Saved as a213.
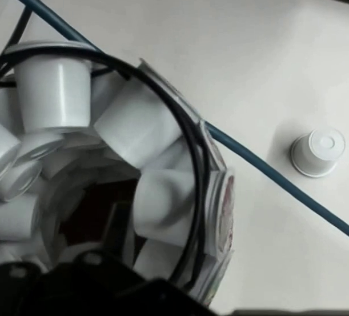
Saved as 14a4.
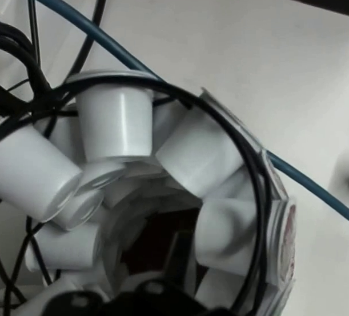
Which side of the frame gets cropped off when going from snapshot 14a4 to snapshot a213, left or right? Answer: left
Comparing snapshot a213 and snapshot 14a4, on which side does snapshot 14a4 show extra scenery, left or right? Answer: left
